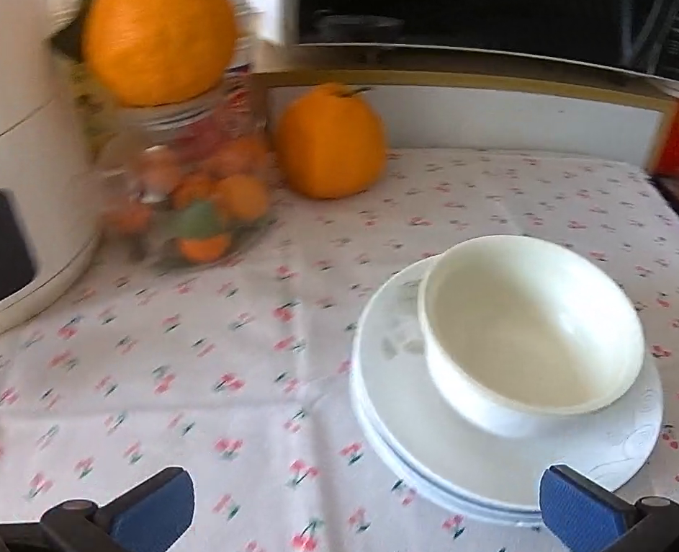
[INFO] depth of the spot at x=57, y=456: 263 mm
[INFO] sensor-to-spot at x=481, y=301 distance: 285 mm
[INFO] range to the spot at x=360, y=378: 263 mm
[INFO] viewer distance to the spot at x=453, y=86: 521 mm
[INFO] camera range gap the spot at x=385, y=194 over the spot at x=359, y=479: 204 mm
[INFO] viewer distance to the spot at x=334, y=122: 414 mm
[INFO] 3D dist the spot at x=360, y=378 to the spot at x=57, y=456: 179 mm
